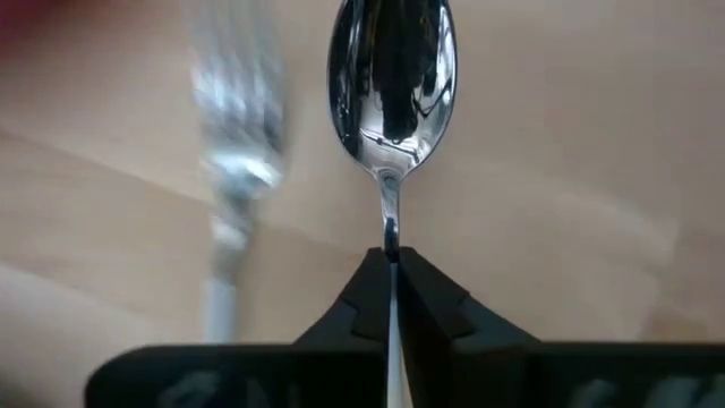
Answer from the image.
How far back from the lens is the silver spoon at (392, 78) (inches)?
Its depth is about 4.0 in.
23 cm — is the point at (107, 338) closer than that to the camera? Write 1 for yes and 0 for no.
1
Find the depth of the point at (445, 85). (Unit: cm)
That's 10.3 cm.
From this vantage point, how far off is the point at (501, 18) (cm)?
I'd estimate 12.2 cm.
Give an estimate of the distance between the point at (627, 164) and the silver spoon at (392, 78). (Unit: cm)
My estimate is 8.5 cm.
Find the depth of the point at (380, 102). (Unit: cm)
Maybe 10.4 cm.
